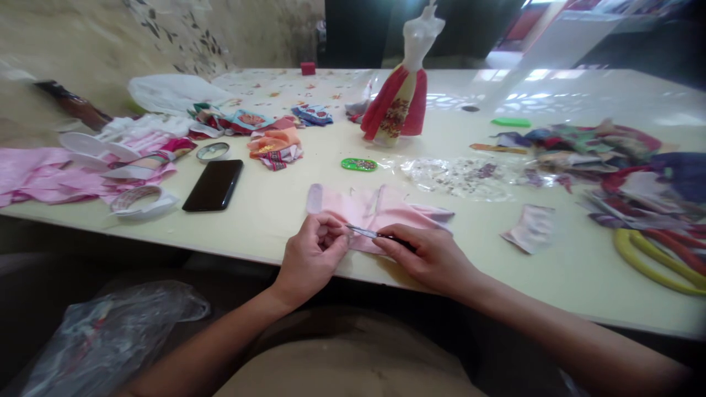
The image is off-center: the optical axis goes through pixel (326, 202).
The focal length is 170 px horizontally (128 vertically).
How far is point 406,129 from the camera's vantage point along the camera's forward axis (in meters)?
0.404

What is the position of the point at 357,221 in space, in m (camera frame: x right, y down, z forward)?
(0.051, 0.041, 0.279)

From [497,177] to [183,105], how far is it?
3.002 feet

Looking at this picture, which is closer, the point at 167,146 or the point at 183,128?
the point at 167,146

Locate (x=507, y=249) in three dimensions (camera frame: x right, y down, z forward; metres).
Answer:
(0.267, 0.093, 0.251)

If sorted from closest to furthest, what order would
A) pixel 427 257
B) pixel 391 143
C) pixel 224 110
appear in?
pixel 427 257, pixel 391 143, pixel 224 110

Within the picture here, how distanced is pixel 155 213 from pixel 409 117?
0.562m

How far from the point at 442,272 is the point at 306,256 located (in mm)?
138

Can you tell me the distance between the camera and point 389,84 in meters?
0.316

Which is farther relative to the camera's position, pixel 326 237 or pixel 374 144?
pixel 374 144

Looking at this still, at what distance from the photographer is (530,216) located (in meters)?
0.280

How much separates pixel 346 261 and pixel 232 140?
49.8 cm

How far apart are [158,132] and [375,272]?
67.6cm

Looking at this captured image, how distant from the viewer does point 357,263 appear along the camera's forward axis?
0.241m

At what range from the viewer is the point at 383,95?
32.9cm

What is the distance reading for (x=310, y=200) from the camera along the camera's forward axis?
0.320 m

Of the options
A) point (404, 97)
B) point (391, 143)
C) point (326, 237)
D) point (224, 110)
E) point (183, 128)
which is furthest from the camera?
point (224, 110)

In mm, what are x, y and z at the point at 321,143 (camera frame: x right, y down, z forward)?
(-13, -201, 445)

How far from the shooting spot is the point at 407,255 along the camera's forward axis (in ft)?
0.623

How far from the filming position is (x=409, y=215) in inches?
10.91

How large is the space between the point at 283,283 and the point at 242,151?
1.349 feet

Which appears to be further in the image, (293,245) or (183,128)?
(183,128)

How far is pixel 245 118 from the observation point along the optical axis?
1.594 ft
